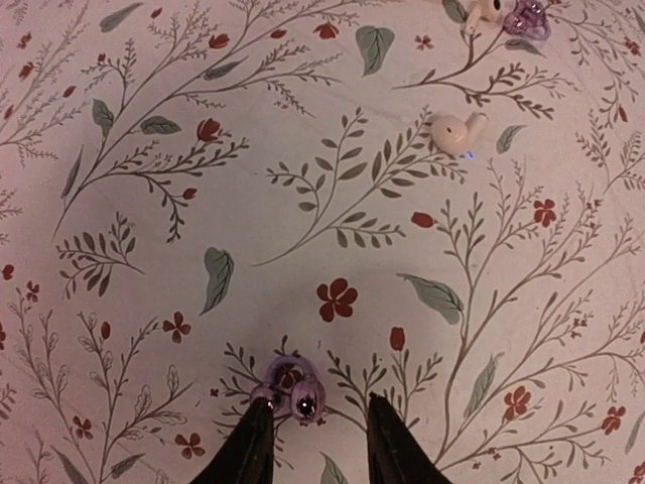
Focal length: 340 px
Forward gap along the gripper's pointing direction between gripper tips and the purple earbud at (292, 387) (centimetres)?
Approx. 2.9 cm.
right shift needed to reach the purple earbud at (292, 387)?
Nope
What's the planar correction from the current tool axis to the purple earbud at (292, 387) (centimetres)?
Left: 1.1 cm; down: 2.3 cm.
